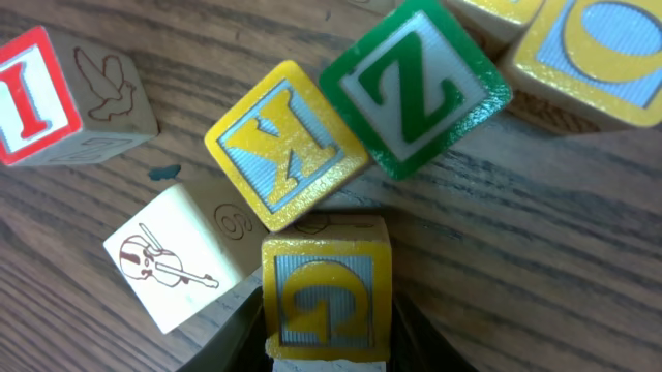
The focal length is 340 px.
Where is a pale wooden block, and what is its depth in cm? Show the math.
Position in the image: (182, 249)
Edges: (156, 198), (223, 294)
Size in pixels = sqrt((223 - 156)^2 + (294 - 198)^2) = 117 px
Actual size: about 3.0 cm
Distance from the camera = focal length * actual size / size in pixels = 340 * 3.0 / 117 = 8.7 cm
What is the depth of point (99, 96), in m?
0.096
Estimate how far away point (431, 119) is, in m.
0.069
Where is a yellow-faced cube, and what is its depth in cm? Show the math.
Position in the image: (327, 256)
Edges: (264, 288), (391, 288)
Size in pixels = 391 - 264 = 127 px
Actual size: about 2.9 cm
Distance from the camera = focal length * actual size / size in pixels = 340 * 2.9 / 127 = 7.8 cm
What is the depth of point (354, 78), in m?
0.072
